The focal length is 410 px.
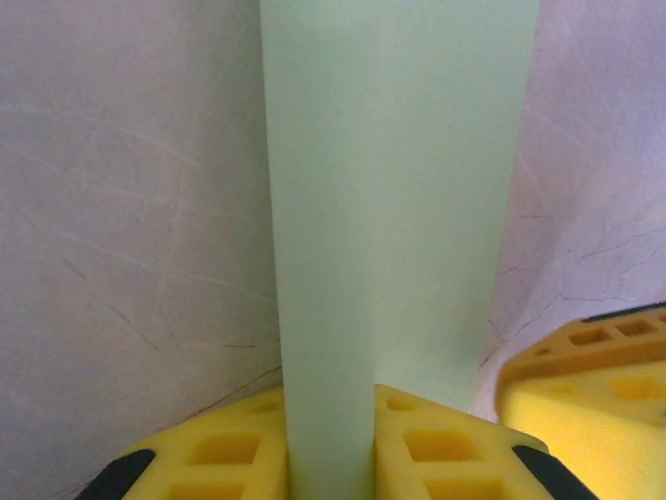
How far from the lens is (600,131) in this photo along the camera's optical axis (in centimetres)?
14.4

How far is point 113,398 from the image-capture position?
69mm

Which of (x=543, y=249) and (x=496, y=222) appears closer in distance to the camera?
(x=496, y=222)

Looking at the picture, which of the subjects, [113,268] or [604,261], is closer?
[113,268]

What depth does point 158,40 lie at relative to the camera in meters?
0.060

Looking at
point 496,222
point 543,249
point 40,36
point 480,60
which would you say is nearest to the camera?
point 40,36

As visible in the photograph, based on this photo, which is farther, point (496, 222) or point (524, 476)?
point (496, 222)

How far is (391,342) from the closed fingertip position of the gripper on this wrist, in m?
0.024

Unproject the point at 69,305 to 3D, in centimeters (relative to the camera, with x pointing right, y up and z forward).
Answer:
(-4.0, -0.8, 6.2)

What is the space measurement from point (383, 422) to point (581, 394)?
0.170 ft

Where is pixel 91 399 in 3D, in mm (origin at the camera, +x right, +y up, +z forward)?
(-39, -25, 67)

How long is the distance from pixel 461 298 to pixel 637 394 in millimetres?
46

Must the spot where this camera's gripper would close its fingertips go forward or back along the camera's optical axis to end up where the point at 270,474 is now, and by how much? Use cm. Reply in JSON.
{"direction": "back", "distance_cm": 3.5}

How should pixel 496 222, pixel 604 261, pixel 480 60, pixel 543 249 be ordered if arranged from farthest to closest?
1. pixel 604 261
2. pixel 543 249
3. pixel 496 222
4. pixel 480 60

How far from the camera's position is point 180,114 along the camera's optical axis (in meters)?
0.065

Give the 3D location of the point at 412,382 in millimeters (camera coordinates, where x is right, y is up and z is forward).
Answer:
(24, -37, 116)

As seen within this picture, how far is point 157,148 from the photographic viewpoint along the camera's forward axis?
0.064 m

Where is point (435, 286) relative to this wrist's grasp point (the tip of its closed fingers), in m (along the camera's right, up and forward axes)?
(0.029, 0.026, 0.018)

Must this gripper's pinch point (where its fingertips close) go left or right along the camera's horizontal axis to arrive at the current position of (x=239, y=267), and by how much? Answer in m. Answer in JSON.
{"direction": "left", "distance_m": 0.017}

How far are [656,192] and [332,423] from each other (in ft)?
0.675

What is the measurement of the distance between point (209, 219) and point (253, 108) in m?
0.021

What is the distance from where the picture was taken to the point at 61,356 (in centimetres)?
6.3

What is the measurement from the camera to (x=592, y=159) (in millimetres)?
146

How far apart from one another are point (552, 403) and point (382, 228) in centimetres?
5.6

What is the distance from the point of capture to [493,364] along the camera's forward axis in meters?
0.141

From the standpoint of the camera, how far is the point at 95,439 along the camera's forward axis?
69mm

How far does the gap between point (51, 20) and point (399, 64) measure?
0.200ft
